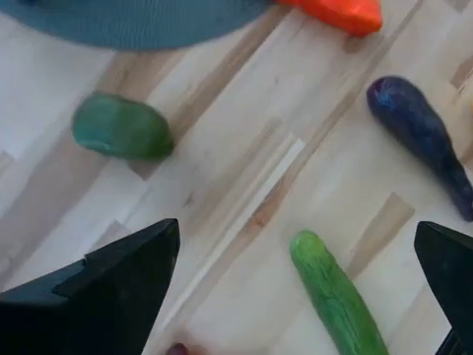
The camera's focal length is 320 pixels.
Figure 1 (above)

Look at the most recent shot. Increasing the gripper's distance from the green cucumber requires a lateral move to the left.
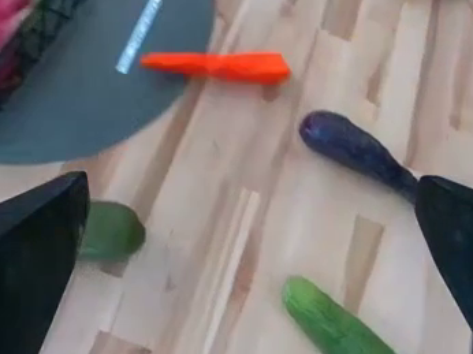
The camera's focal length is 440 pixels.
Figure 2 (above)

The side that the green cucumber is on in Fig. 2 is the right.
